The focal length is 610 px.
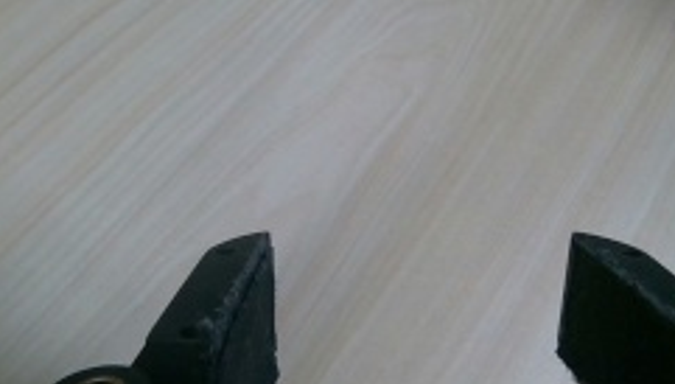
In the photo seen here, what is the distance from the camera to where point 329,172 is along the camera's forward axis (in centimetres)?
27.2

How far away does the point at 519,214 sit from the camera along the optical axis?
0.272 metres

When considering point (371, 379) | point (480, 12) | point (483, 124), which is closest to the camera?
point (371, 379)

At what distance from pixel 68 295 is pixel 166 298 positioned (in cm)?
3.7

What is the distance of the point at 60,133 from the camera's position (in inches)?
10.56

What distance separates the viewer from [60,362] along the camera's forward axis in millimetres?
229

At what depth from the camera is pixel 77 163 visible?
26.3 cm

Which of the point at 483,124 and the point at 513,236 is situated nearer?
the point at 513,236

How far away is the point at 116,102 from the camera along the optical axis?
27.7 centimetres

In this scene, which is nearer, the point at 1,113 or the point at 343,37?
the point at 1,113

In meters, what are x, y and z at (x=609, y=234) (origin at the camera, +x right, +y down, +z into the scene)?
(0.125, 0.019, 0.273)

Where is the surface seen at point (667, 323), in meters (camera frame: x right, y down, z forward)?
(0.041, 0.016, 0.073)

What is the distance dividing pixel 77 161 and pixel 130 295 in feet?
0.211

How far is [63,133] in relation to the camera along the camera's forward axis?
0.880ft

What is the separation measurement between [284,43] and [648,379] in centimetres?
25.1

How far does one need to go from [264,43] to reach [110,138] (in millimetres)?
84

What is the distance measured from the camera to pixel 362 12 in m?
0.311

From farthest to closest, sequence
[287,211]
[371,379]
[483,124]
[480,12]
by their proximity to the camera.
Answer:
[480,12]
[483,124]
[287,211]
[371,379]

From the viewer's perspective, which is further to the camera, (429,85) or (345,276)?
(429,85)

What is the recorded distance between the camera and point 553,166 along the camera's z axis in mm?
285

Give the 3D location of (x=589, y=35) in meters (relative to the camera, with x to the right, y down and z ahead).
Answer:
(0.133, -0.082, 0.320)

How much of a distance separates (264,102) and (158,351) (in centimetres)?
22.0

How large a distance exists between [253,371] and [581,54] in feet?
0.923
